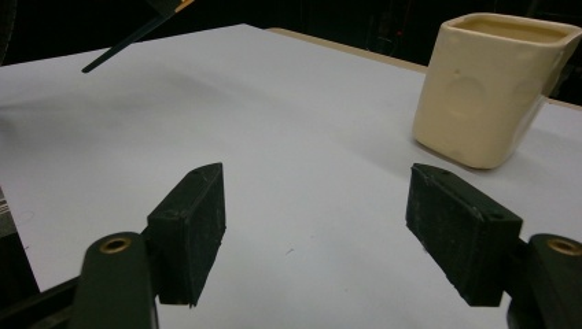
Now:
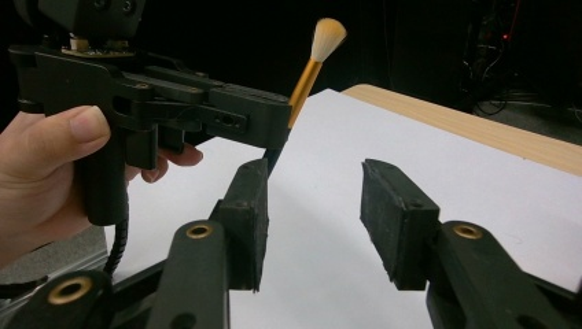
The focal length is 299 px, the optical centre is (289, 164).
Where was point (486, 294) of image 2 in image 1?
on the gripper
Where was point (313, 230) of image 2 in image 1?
[222, 100]
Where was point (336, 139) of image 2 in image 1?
[249, 51]
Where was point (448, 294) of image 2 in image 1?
on the gripper
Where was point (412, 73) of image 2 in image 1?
hidden
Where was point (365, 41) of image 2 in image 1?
[282, 15]
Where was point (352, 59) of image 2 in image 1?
hidden
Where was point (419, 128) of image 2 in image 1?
[322, 49]
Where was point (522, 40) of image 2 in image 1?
[411, 37]
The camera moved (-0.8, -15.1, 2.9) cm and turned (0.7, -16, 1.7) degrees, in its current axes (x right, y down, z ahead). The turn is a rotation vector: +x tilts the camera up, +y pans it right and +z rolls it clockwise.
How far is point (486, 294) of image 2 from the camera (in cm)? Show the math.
Match in image 1: it moves with the camera, so can't triangulate
Estimated depth ≈ 5.2 cm
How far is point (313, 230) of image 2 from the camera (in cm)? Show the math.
Match in image 1: (222, 100)
Lens distortion: small
Without the rotation = (222, 100) rotated by (-0.7, 16, -1.7) degrees = (305, 106)
Shift in y = 106 - 230 = -124 px
Pixels from centre = 106 - 164 = -58 px
Depth = (focal length × move down - pixels from centre × move ahead) / shift = (299 × (-15.1) - (-58) × 2.9) / (-124) = (-4514.9 - (-168.2)) / (-124) = -4346.7 / (-124) = 35.1 cm
